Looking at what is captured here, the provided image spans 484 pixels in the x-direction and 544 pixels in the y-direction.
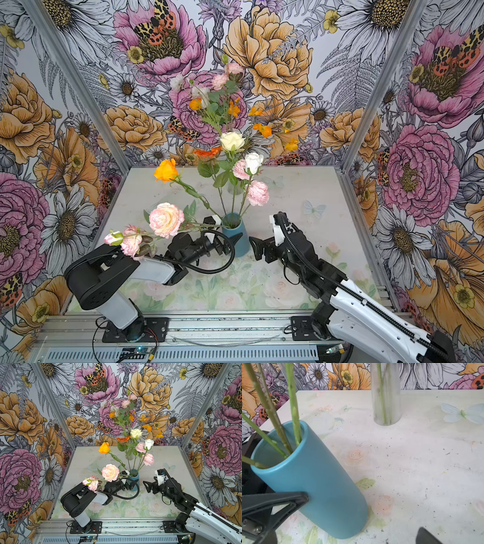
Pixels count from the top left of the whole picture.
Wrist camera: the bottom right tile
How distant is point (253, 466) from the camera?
5.09 inches

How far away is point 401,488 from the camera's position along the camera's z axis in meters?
0.318

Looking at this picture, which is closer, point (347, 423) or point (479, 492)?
point (479, 492)

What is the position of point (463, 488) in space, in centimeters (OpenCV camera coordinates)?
(19.3, 6.4, 29.9)

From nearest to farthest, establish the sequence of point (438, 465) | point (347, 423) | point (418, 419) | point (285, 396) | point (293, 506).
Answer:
point (293, 506) < point (438, 465) < point (418, 419) < point (347, 423) < point (285, 396)

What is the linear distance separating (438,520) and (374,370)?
0.345 metres

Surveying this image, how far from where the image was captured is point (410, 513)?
0.935 ft

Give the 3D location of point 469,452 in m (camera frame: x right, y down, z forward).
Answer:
(0.234, -0.002, 0.345)

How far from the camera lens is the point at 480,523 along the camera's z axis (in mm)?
261

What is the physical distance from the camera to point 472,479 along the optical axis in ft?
1.010

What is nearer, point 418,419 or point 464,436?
point 464,436

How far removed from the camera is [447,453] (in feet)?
1.160

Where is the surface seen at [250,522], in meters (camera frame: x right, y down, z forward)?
(-0.125, 0.072, 0.140)

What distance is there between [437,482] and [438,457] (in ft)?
0.205

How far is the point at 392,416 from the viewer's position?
0.433 m

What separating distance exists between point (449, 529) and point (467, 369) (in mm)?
451

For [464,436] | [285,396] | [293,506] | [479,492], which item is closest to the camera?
[293,506]

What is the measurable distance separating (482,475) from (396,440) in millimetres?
188

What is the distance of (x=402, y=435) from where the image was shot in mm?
412

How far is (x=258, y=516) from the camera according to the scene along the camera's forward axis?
145 mm

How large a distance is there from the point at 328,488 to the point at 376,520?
0.537 ft

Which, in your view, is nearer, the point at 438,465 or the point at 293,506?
the point at 293,506

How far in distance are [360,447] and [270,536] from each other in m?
0.340
